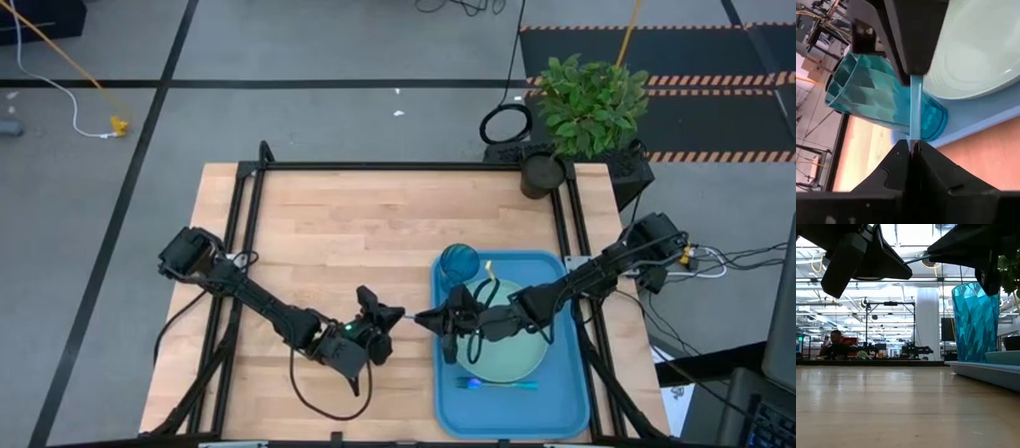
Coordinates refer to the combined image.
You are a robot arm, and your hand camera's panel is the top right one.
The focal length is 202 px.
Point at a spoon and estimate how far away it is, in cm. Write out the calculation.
Location: (915, 106)
Opposite edges: (914, 140), (916, 75)
Apparent size = √((916 − 914)² + (140 − 75)²) = 65 px
Real size ≈ 3.2 cm
Depth = focal length × real size ÷ apparent size = 202 × 3.2 ÷ 65 = 9.9 cm
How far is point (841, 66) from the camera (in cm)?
28.2
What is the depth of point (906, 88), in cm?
25.4
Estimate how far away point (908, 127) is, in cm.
27.1
